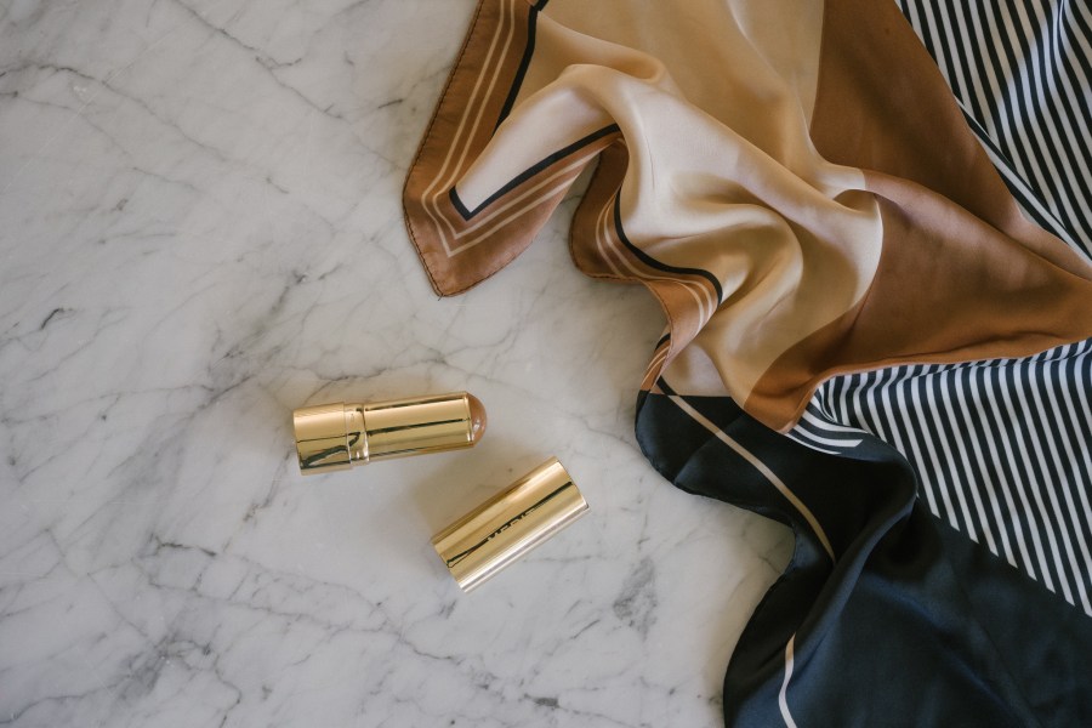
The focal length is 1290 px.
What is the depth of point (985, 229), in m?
0.523
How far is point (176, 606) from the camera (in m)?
0.528
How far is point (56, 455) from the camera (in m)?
0.528
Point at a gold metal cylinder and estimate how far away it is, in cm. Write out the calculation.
Pixel: (385, 428)
Edge pixels: (297, 441), (484, 416)
Size in the image = √((484 − 297)² + (441 − 416)²) = 189 px
True size ≈ 7.5 cm
Depth = focal length × true size / size in the image = 1290 × 7.5 / 189 = 51.2 cm
